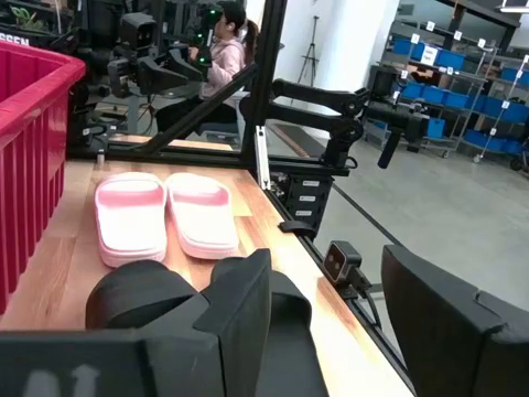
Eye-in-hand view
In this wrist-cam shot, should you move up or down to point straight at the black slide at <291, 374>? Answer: down
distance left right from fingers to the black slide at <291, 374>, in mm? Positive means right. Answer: -17
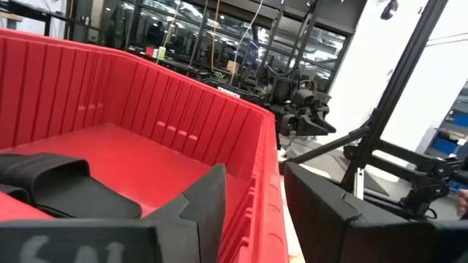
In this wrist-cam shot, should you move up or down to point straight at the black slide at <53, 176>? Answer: down
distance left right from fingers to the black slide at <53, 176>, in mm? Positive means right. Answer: -278
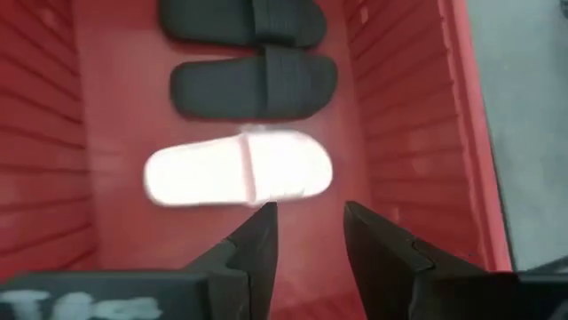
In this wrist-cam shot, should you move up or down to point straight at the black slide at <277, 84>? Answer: up
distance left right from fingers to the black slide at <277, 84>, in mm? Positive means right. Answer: -22
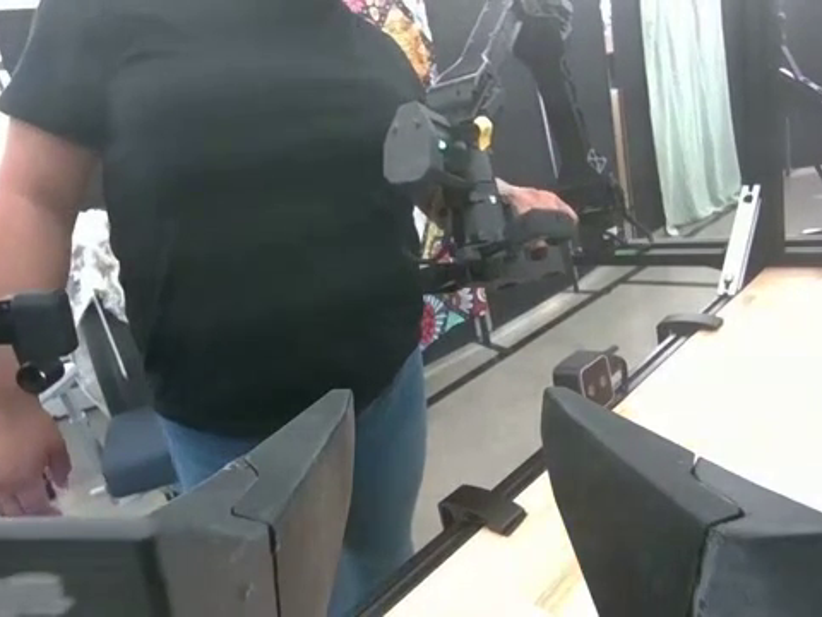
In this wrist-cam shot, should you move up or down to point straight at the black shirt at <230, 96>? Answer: up
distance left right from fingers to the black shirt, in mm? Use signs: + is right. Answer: -150
